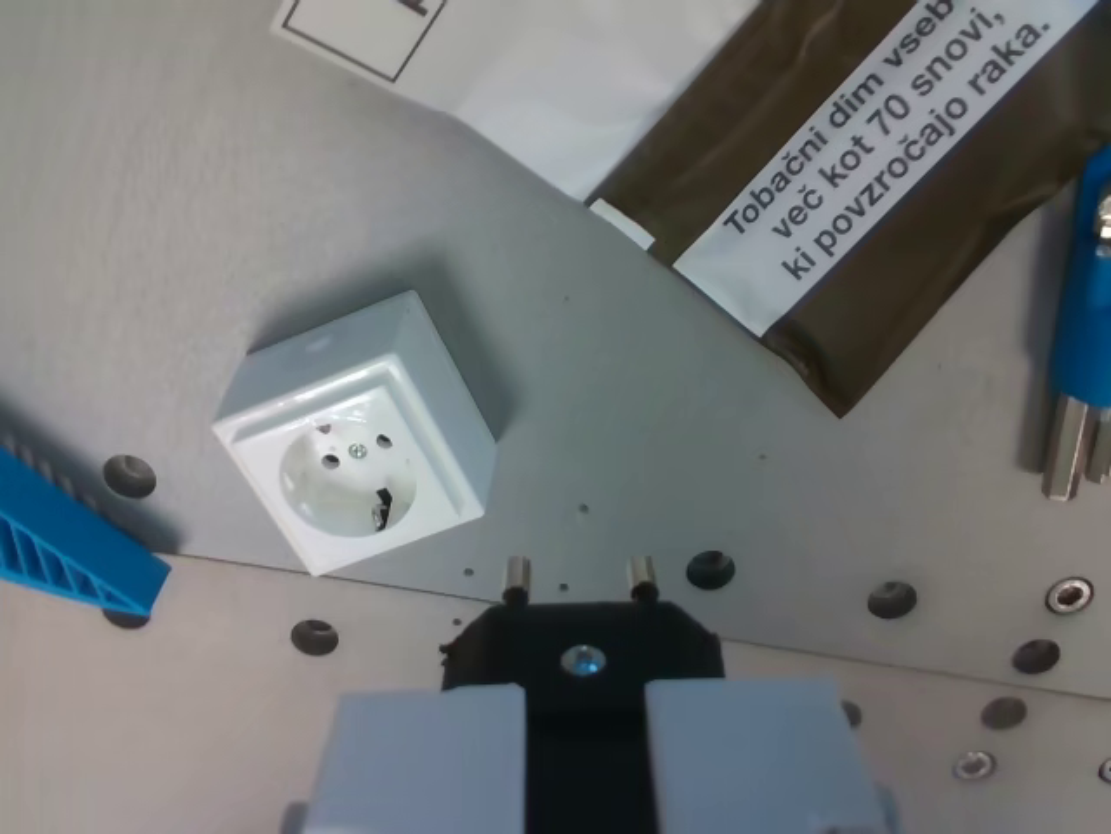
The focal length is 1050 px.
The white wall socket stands 0.05m high.
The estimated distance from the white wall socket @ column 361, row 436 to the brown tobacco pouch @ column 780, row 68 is 0.17m.
